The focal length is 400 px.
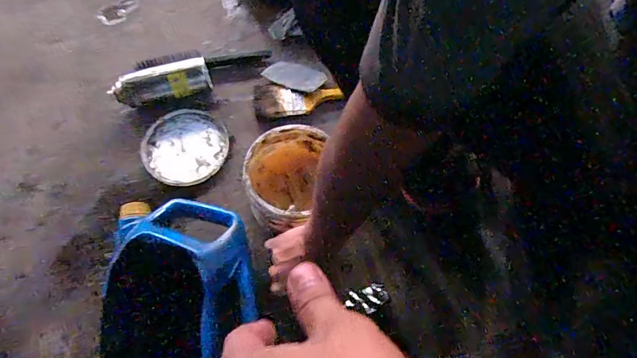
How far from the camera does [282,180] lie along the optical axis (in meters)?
0.694

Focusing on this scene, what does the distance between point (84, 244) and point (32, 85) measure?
1.319 ft

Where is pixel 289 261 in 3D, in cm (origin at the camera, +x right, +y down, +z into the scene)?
(-4.0, 11.3, 54.9)

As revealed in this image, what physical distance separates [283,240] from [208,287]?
12.5cm

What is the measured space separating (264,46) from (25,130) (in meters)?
0.482

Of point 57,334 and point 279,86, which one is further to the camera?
point 279,86

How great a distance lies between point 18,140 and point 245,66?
441 mm

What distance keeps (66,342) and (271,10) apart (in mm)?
752

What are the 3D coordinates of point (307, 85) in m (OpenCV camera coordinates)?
(-0.021, -0.185, 0.792)

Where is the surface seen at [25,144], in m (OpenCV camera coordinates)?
(-0.537, -0.063, 0.733)

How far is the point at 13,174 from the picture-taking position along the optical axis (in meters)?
0.714

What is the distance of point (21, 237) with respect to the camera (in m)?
0.670

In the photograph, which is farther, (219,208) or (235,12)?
(235,12)

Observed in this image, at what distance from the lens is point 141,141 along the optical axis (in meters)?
0.748

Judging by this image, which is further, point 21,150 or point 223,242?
point 21,150

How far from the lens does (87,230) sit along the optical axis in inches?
26.56

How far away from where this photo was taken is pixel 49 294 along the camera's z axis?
2.061ft

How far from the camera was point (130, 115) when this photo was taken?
76.7cm

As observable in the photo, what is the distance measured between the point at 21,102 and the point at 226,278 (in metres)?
0.600

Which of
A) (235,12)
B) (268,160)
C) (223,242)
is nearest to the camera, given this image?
(223,242)

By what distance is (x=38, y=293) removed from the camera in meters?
0.628

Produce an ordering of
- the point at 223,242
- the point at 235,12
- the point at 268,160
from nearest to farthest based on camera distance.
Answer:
the point at 223,242
the point at 268,160
the point at 235,12

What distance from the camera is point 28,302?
0.623 meters
